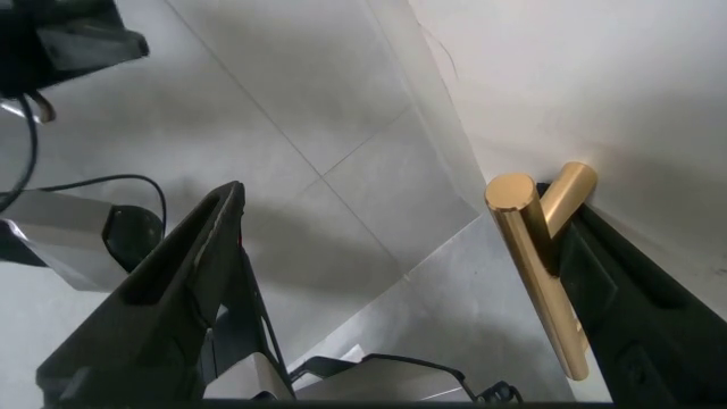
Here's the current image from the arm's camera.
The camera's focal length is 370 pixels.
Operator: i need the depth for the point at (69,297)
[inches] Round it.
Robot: 27in
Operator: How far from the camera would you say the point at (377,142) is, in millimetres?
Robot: 768mm
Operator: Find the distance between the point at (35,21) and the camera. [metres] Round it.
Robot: 0.24m
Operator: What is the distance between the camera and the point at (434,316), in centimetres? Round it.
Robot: 83cm
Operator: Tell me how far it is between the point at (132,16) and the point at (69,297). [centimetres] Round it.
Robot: 52cm
